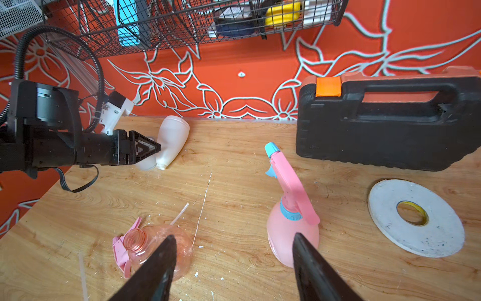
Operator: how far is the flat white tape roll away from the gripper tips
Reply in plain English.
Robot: Straight-line range from the fingertips to the flat white tape roll: 0.374 m.
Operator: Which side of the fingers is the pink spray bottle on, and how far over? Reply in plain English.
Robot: Relative to the jaws, the side-to-side position of the pink spray bottle is 0.069 m right.
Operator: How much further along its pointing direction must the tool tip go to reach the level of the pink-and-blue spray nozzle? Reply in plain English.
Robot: The approach-axis offset between the TCP and the pink-and-blue spray nozzle is 0.085 m.
